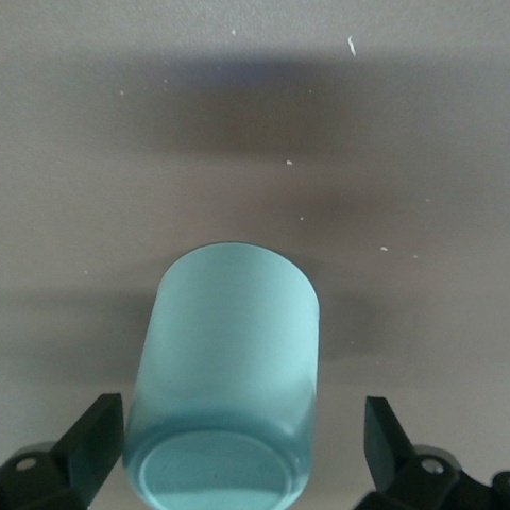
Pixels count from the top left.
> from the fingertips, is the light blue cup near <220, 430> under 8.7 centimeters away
Yes
